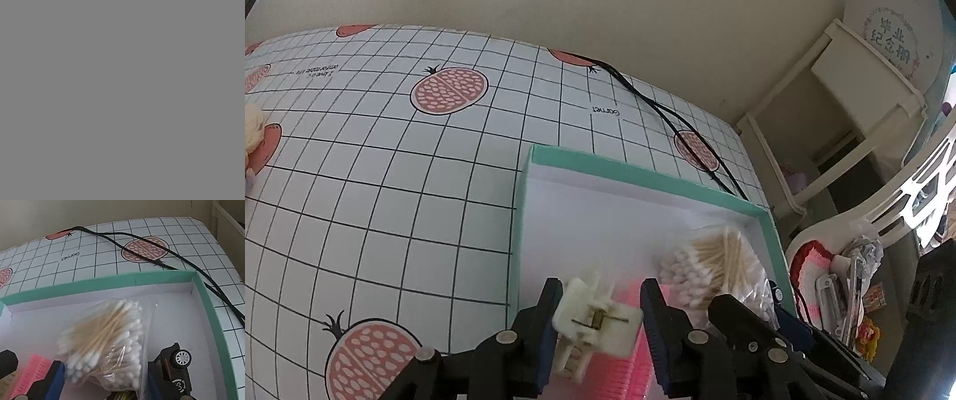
Pixel 139,228 is less than 710 millimetres from camera, true? Write 1 for yes and 0 for no.
1
Is the swab bag at 107,342 in excess of 300 millimetres from the lens? Write 1 for yes and 0 for no.
0
depth from camera for pixel 199,359
~142 millimetres
Ranking pixel 65,348 and pixel 234,282 by distance from the camera, which comes out farther?
pixel 234,282
In three-dimensional space, how far apart are the swab bag at 107,342 and pixel 87,322?
~25 millimetres
Pixel 22,201 or pixel 110,271: which one is nearer the camera?
pixel 110,271
Measure pixel 22,201 to pixel 199,359, straight line.
~457 millimetres
